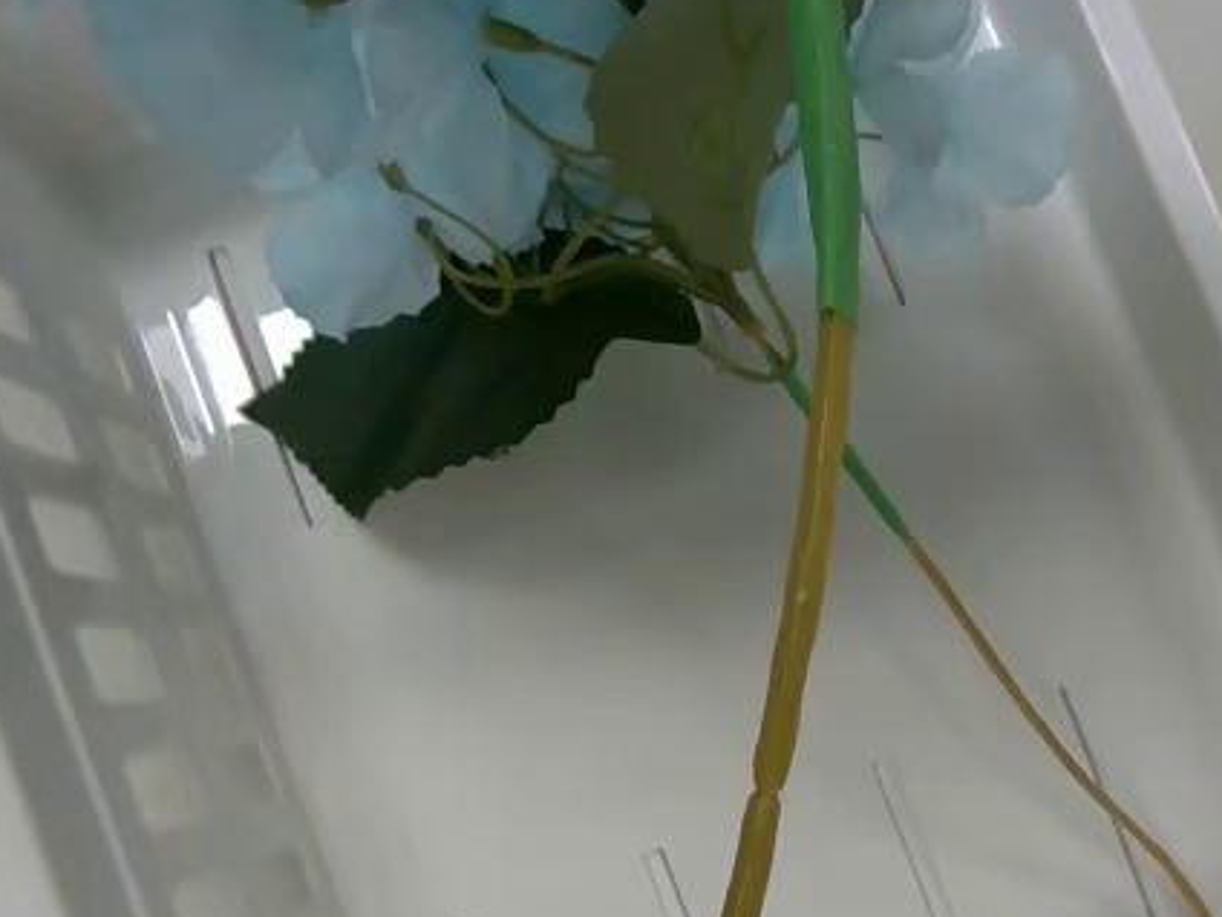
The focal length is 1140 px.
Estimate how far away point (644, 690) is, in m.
0.281
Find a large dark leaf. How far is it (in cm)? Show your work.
Position in the image: (373, 413)
Opposite edges: (292, 450), (652, 281)
Size in pixels = √((652 - 292)² + (450 - 281)²) = 398 px
Real size ≈ 9.8 cm
Distance = focal length · real size / size in pixels = 1140 · 9.8 / 398 = 28.1 cm
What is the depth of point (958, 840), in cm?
28.2
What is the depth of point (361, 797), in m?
0.276
